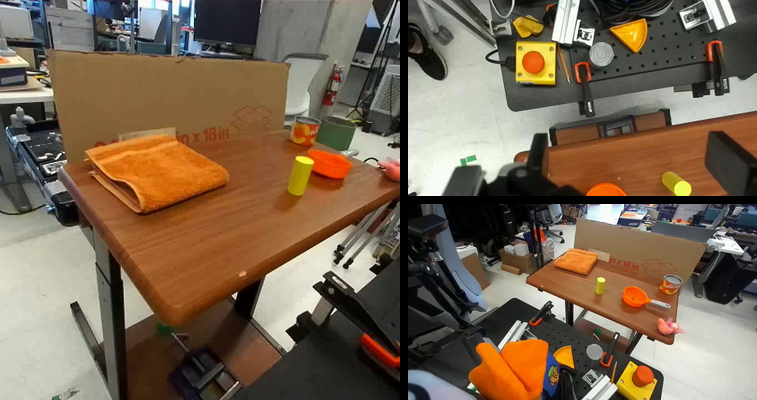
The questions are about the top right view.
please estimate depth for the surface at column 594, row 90 around 23.6 inches
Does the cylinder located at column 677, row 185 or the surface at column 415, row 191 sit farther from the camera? the surface at column 415, row 191
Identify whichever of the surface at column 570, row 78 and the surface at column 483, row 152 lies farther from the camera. the surface at column 483, row 152
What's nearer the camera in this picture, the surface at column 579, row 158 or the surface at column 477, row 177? the surface at column 477, row 177
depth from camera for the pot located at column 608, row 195 around 21.8 inches
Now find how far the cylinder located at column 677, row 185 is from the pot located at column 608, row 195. around 5.1 inches
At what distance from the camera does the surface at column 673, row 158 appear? around 22.1 inches
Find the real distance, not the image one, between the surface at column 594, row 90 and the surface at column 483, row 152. around 36.8 inches
